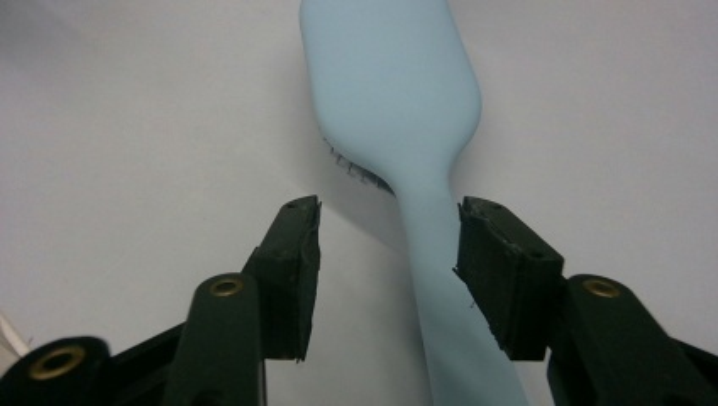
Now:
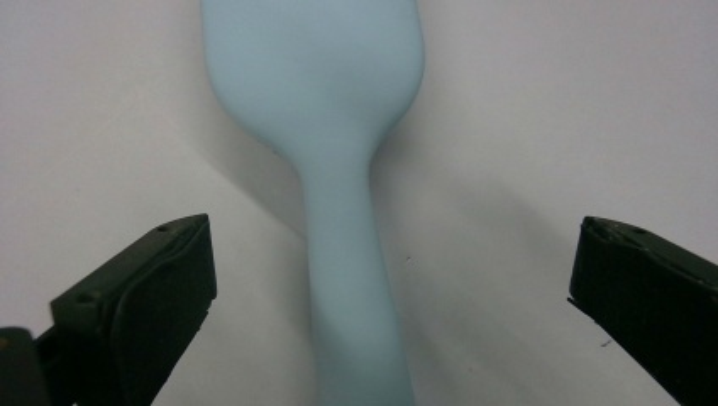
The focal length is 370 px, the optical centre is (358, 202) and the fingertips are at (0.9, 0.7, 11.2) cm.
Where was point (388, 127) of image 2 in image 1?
[459, 147]
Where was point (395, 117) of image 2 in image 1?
[463, 139]
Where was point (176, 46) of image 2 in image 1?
[276, 107]
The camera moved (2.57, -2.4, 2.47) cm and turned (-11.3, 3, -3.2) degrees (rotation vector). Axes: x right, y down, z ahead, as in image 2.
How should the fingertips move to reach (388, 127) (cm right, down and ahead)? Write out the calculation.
In image 1: (459, 147)
Lens distortion: small
With the camera's turn undone = (459, 147) rotated by (11.3, -3, 3.2) degrees = (448, 76)
Parallax in x = 448 - 388 = 60 px
Pixels from centre = 448 - 358 = 90 px
Depth = (focal length * move right - pixels from centre * move ahead) / parallax = (370 * 2.57 - 90 * 2.47) / 60 = (950.9 - 222.3) / 60 = 728.6 / 60 = 12.1 cm
Right of the camera = (x - centre x) * depth / focal length = (388 - 358) * 12.1 / 370 = 1.0 cm
Down from the camera = (y - centre y) * depth / focal length = (127 - 202) * 12.1 / 370 = -2.5 cm
Offset = (right, down, depth) - fingertips = (1.0, -2.5, 12.1) - (0.9, 0.7, 11.2) = (0.1, -3.2, 0.9) cm
Is that point where the fingertips would close? no
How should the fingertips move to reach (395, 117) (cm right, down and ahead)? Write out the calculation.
In image 1: (463, 139)
Lens distortion: small
With the camera's turn undone = (463, 139) rotated by (11.3, -3, 3.2) degrees = (453, 68)
Parallax in x = 453 - 395 = 58 px
Pixels from centre = 453 - 358 = 95 px
Depth = (focal length * move right - pixels from centre * move ahead) / parallax = (370 * 2.57 - 95 * 2.47) / 58 = (950.9 - 234.65) / 58 = 716.25 / 58 = 12.3 cm
Right of the camera = (x - centre x) * depth / focal length = (395 - 358) * 12.3 / 370 = 1.2 cm
Down from the camera = (y - centre y) * depth / focal length = (117 - 202) * 12.3 / 370 = -2.8 cm
Offset = (right, down, depth) - fingertips = (1.2, -2.8, 12.3) - (0.9, 0.7, 11.2) = (0.3, -3.5, 1.1) cm
Is that point where the fingertips would close? no
